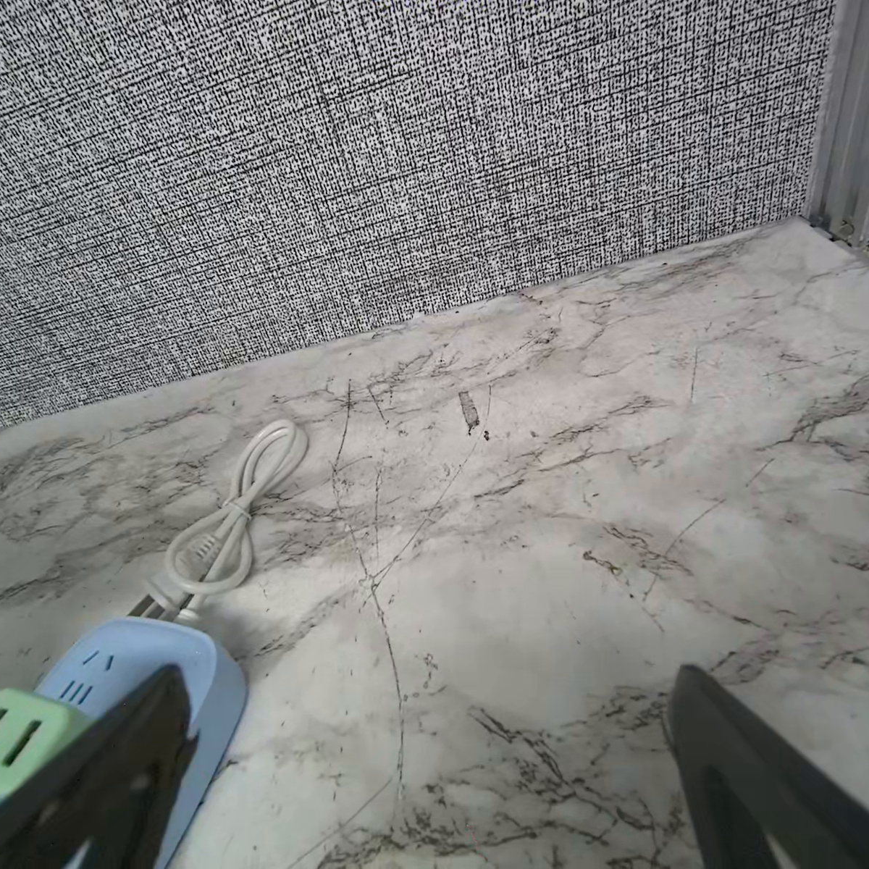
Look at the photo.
Q1. Estimate the offset from the camera to the green plug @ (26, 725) in cm, expressed along x forward, y left, z up.
A1. (16.1, 13.5, -9.6)

